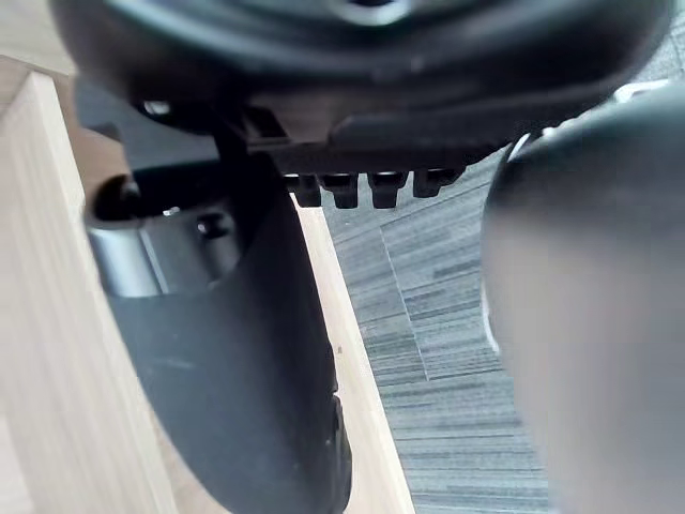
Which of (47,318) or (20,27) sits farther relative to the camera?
(47,318)

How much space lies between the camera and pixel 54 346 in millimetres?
346

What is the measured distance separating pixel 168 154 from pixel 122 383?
0.339 meters

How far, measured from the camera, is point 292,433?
0.222 feet

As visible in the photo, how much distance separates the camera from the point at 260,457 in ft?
0.215

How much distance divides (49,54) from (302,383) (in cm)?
41.2

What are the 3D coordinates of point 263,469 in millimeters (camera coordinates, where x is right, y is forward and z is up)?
(-18, 67, -44)

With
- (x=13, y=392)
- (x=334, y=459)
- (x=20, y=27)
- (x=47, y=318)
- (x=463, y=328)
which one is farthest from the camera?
(x=463, y=328)

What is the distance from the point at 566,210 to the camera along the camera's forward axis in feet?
0.267

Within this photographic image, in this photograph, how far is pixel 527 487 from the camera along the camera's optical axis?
572 millimetres

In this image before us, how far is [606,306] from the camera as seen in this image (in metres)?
0.077

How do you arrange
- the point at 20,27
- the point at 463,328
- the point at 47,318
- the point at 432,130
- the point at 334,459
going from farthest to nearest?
the point at 463,328
the point at 47,318
the point at 20,27
the point at 334,459
the point at 432,130

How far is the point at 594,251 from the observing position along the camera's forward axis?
0.078m

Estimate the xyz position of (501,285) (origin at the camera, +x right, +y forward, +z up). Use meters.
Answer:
(0.047, 0.100, -0.008)

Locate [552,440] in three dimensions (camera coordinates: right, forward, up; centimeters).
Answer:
(6.2, 9.7, -5.5)

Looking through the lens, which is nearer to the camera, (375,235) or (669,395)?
(669,395)

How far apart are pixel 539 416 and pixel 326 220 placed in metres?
0.637

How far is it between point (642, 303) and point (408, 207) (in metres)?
0.570

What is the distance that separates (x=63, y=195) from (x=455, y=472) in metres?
0.752

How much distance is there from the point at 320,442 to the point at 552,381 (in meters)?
0.066

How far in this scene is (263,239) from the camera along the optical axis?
0.056 m

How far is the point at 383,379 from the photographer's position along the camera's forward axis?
682mm

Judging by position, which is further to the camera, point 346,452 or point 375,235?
point 375,235
